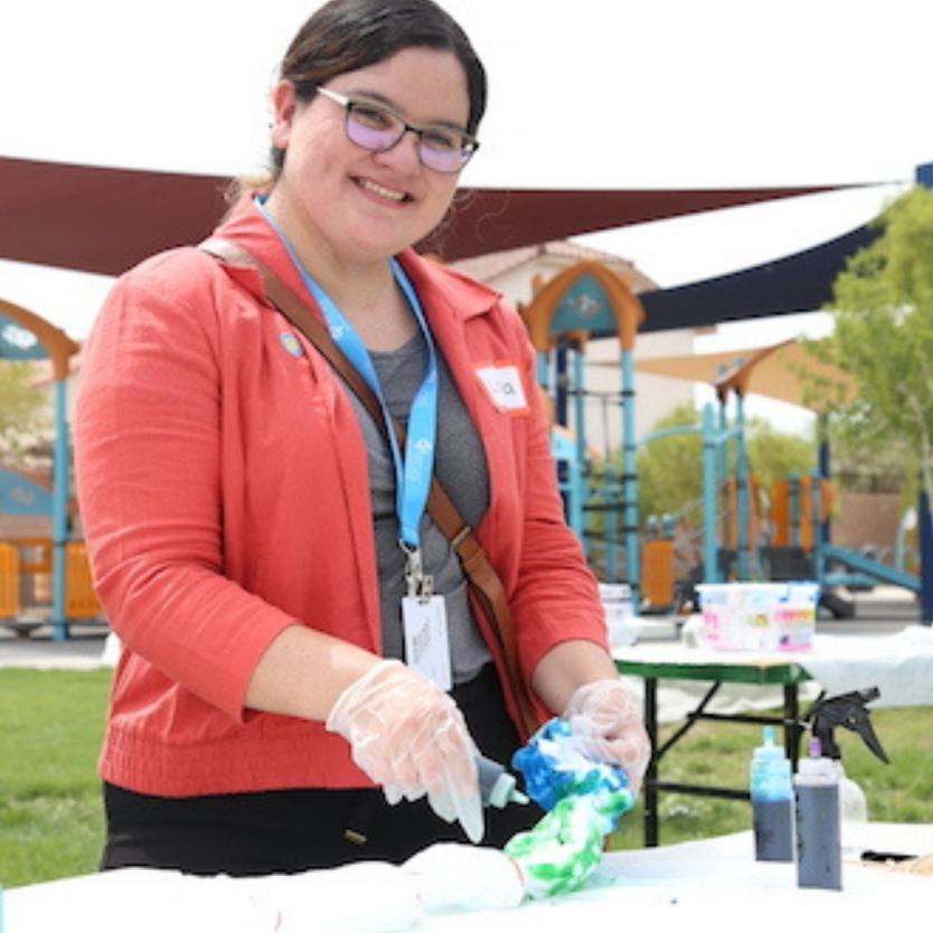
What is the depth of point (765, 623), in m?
4.754
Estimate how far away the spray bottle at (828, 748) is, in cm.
189.9
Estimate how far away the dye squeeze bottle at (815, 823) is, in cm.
177.9
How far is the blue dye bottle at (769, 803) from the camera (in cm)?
192.8
